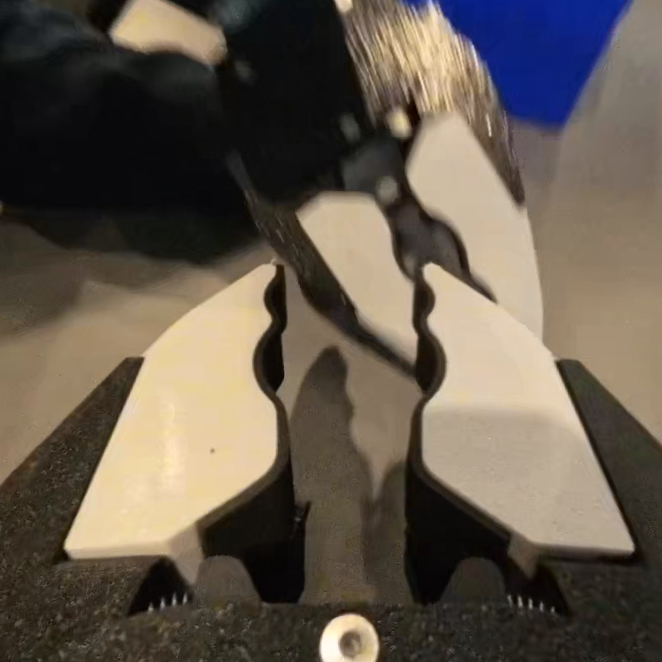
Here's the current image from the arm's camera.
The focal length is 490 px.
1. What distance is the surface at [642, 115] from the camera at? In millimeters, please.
342 mm.
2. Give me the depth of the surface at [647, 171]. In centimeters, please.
30.5 cm.
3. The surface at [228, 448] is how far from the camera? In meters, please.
0.076 m.
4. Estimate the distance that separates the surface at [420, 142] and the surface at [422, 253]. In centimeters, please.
9.7 cm.
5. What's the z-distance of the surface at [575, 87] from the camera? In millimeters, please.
297 mm.
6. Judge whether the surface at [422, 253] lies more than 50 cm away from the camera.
No.
